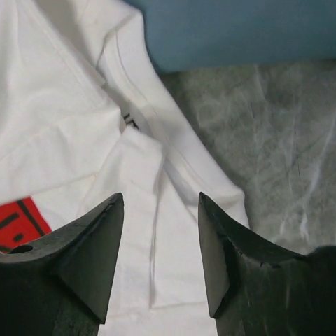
### which of the surface at (250, 322) and the surface at (267, 224) does the camera see from farther away
Answer in JSON.
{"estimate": "surface at (267, 224)"}

### how far away is the surface at (240, 152) from the white cloth located at (158, 210)
In inches, please. Answer in JSON.
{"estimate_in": 3.3}

### Depth estimate for the white cloth located at (158, 210), please. In inches, please. Answer in JSON.
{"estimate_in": 9.3}

### Compute the depth of the surface at (240, 152) in camera coordinates. In inches, please. Answer in JSON.
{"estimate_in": 8.2}

